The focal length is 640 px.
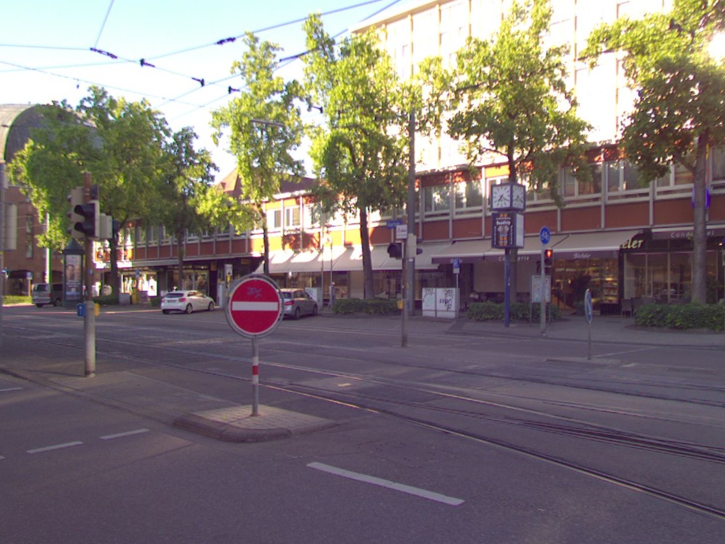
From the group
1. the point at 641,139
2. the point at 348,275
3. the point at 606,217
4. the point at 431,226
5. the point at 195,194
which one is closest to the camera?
the point at 641,139

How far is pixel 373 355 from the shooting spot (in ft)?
47.7

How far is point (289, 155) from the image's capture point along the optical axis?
144 feet

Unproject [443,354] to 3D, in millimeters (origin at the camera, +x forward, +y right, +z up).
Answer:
(15100, 1938, -1915)

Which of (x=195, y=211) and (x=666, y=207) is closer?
(x=666, y=207)

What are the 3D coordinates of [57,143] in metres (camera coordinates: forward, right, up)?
(50.47, -23.62, 9.66)

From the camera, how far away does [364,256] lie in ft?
114

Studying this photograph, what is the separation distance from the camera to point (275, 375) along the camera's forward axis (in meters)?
11.1

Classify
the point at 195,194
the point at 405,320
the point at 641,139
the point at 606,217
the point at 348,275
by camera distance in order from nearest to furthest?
the point at 641,139, the point at 606,217, the point at 405,320, the point at 348,275, the point at 195,194

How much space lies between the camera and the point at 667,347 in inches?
710

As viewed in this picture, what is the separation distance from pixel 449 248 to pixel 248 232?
52.9 ft

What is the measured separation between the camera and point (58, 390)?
9.82 metres

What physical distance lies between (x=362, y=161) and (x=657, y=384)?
2401cm

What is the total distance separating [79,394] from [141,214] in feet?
157

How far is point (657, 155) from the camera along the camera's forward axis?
24.0 metres

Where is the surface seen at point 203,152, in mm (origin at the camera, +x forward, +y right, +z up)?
(49069, -12060, 8808)

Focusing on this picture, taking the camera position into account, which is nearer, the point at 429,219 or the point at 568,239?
the point at 568,239

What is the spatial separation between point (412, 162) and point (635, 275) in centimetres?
1242

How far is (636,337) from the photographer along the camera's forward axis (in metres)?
21.0

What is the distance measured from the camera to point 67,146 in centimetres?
5351

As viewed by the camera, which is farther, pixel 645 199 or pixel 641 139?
pixel 645 199

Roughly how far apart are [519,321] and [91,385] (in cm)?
1930

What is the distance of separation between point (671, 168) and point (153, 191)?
42713 mm
